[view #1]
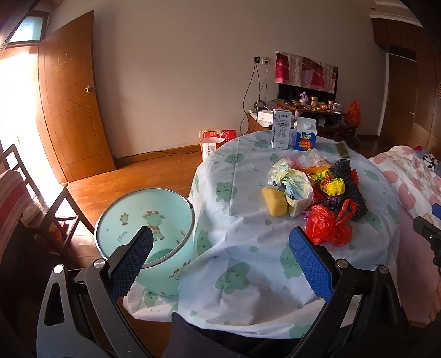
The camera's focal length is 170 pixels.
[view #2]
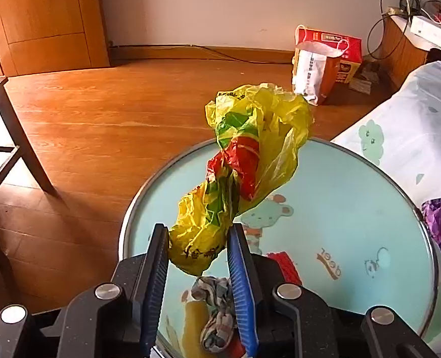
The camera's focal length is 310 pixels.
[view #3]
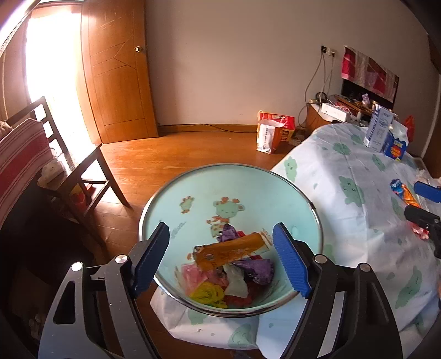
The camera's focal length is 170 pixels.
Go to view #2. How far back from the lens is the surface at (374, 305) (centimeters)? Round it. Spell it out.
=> Twenty-four centimetres.
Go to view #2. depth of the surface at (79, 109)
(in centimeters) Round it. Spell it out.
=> One hundred thirty-six centimetres.
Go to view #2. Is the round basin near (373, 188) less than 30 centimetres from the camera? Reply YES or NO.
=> YES.
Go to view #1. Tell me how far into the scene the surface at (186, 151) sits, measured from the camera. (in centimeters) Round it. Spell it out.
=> One hundred ninety-one centimetres.
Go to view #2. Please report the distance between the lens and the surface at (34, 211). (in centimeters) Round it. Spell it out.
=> Ninety-four centimetres.
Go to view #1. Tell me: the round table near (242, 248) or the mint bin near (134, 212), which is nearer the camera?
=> The round table.
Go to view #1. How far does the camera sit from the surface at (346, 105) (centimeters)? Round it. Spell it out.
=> One hundred eighty-eight centimetres.
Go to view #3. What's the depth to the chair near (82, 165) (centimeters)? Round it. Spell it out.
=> Sixty-two centimetres.
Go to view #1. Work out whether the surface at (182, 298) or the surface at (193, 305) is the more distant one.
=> The surface at (182, 298).
